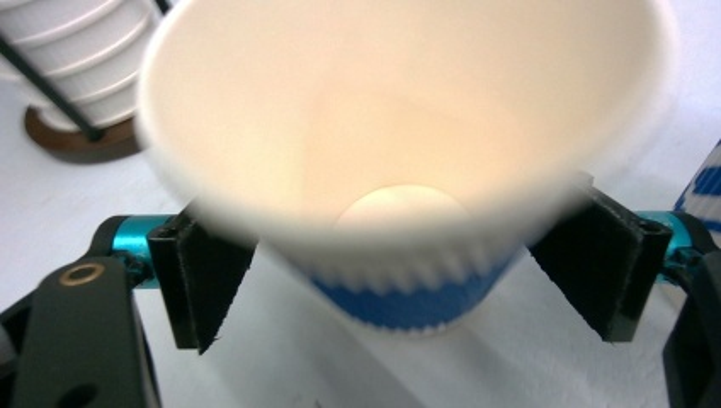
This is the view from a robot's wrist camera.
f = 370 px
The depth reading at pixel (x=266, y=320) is 13 centimetres.
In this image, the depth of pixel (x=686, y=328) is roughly 6 centimetres.
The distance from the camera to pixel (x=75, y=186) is 18 centimetres.
